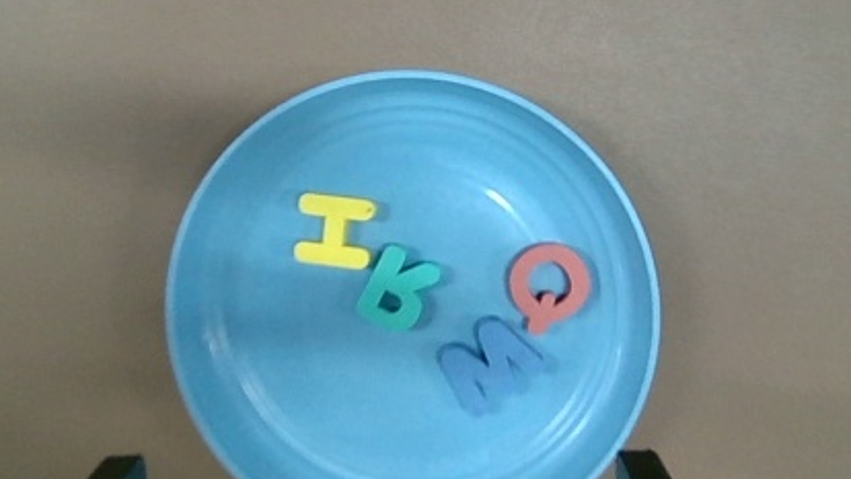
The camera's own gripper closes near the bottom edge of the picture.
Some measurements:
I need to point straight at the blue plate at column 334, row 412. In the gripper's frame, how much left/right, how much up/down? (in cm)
Left: 3.1 centimeters, down: 6.2 centimeters
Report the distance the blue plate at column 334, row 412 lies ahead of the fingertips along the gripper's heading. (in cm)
Approx. 16.9 centimeters
